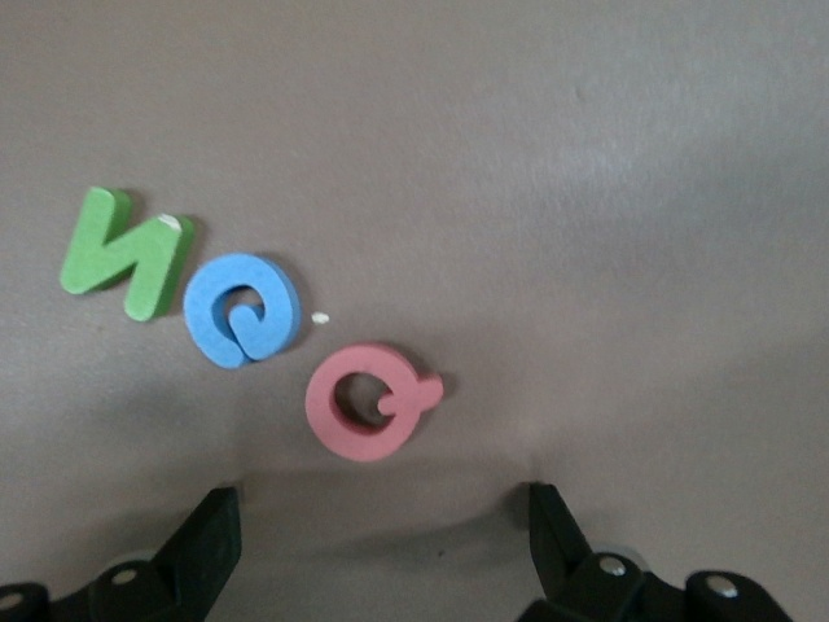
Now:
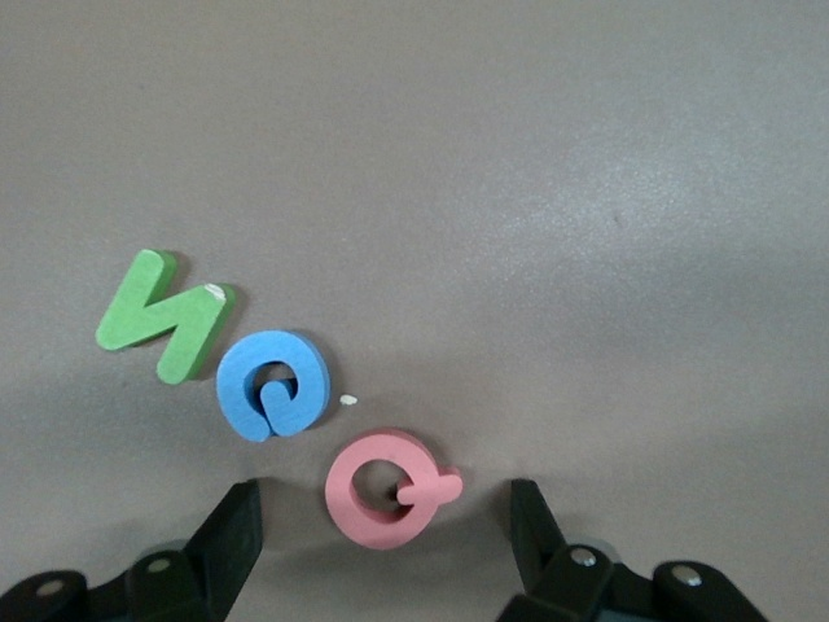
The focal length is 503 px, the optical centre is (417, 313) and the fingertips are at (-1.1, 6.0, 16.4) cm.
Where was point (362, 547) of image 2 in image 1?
[350, 462]
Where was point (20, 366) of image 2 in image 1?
out of view
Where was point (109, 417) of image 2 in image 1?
[90, 364]
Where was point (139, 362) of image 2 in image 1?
[108, 304]
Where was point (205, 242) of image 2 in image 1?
[156, 176]
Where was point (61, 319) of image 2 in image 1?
[23, 268]
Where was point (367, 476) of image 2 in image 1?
[348, 393]
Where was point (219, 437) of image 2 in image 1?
[197, 370]
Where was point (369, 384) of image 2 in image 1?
[340, 299]
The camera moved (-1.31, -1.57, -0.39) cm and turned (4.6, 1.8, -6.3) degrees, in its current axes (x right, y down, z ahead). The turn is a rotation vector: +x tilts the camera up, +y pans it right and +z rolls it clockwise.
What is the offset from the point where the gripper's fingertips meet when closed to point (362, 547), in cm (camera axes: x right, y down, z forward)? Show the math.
Same point in image 1: (350, 462)
Lens distortion: small
Without the rotation = (350, 462) rotated by (-4.6, -1.8, 6.3) degrees = (313, 498)
Parallax in x = 313 - 362 = -49 px
Pixels from centre = 313 - 417 = -104 px
Depth = (focal length * move right - pixels from centre * move ahead) / parallax = (503 * (-1.31) - (-104) * (-0.39)) / (-49) = (-658.93 - 40.56) / (-49) = -699.49 / (-49) = 14.3 cm
Right of the camera = (x - centre x) * depth / focal length = (362 - 417) * 14.3 / 503 = -1.6 cm
Down from the camera = (y - centre y) * depth / focal length = (547 - 313) * 14.3 / 503 = 6.7 cm
Offset = (right, down, depth) - fingertips = (-1.6, 6.7, 14.3) - (-1.1, 6.0, 16.4) = (-0.5, 0.7, -2.1) cm
Would the fingertips close on that exact spot? yes
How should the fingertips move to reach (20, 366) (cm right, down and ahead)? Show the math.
Same point in image 1: out of view, so can't triangulate
Depth by eye ≈ 15.1 cm
Right of the camera ≈ -12.1 cm
Down from the camera ≈ 1.6 cm
Offset = (right, down, depth) - fingertips = (-12.1, 1.6, 15.1) - (-1.1, 6.0, 16.4) = (-11.0, -4.4, -1.3) cm
Would the fingertips close on that exact spot? no
